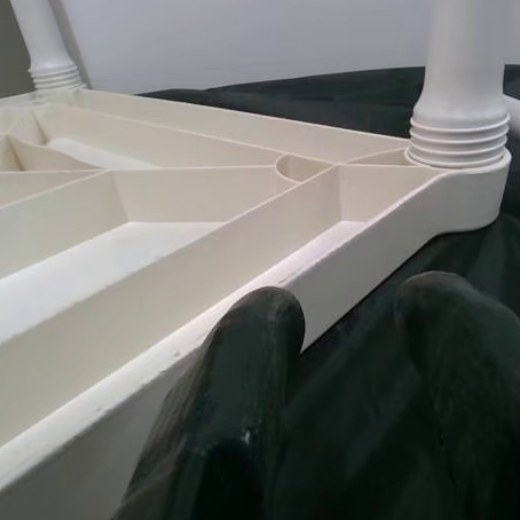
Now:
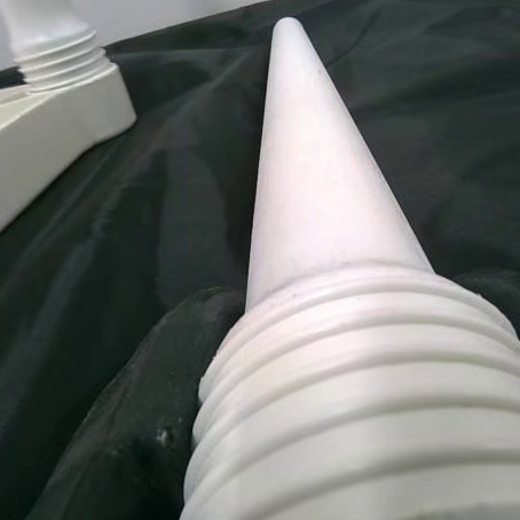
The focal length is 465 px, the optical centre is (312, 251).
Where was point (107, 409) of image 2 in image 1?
on the gripper
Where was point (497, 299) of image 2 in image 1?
on the gripper
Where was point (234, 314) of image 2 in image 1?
on the gripper
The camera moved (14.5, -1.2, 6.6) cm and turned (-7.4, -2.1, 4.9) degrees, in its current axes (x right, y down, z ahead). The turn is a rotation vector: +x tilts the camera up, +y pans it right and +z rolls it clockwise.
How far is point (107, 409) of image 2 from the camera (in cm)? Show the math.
Same point in image 1: it moves with the camera, so can't triangulate
Estimated depth ≈ 6.0 cm
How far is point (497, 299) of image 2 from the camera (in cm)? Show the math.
Same point in image 1: it moves with the camera, so can't triangulate
Estimated depth ≈ 7.8 cm
